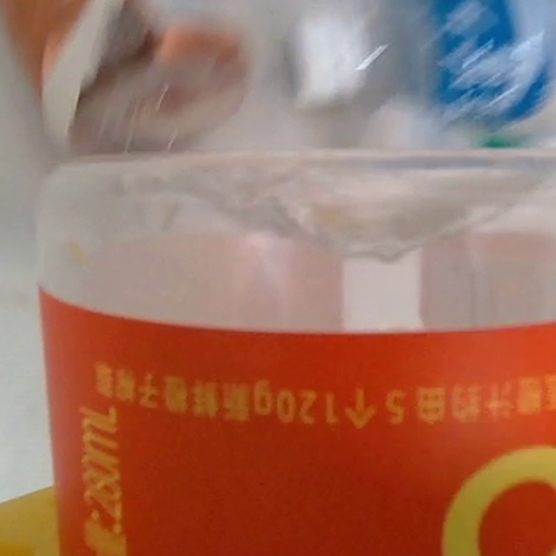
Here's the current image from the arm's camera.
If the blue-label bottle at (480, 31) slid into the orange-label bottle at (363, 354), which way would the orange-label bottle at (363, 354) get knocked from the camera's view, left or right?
Left.
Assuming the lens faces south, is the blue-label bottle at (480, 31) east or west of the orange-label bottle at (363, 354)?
West.
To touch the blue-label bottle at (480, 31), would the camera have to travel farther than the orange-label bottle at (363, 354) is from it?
Yes.
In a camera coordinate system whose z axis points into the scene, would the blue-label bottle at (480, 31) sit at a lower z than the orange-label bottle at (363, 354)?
No.
